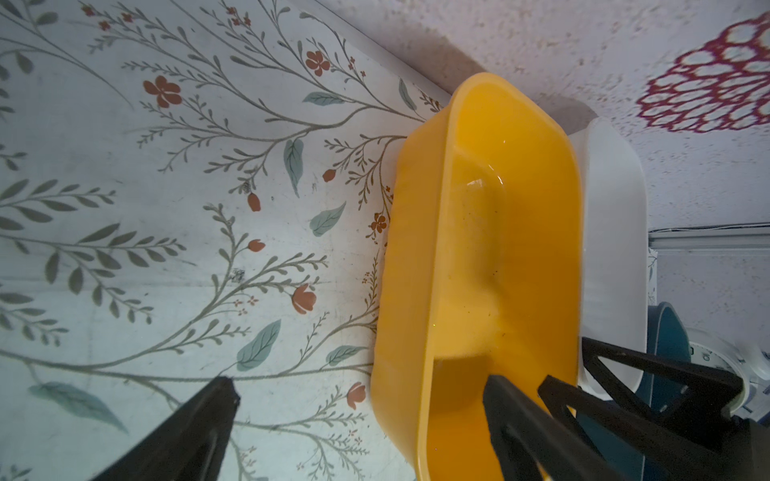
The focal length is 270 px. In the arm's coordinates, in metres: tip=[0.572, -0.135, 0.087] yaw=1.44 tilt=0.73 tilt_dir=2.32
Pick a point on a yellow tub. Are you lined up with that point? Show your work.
Yellow tub: at (479, 249)
Going straight down, the gripper lands at: (301, 336)
Error right in the image ≈ 0.159 m
Error up in the image ≈ 0.050 m
Image right, in the arm's axes = (cos(yaw), sin(yaw)) = (cos(1.44), sin(1.44)) = (0.130, 0.991)
Image up, in the arm's axes = (-sin(yaw), cos(yaw)) = (-0.991, 0.130)
Move = error right · image right + error up · image up = 0.159 · (0.130, 0.991) + 0.050 · (-0.991, 0.130) = (-0.029, 0.164) m
Target = tip + move = (0.572, -0.135) + (-0.029, 0.164) = (0.543, 0.029) m
Length of the move = √((-0.029)² + 0.164²) = 0.167 m
Lined up (within 0.02 m)? 0.167 ≥ 0.02, so no
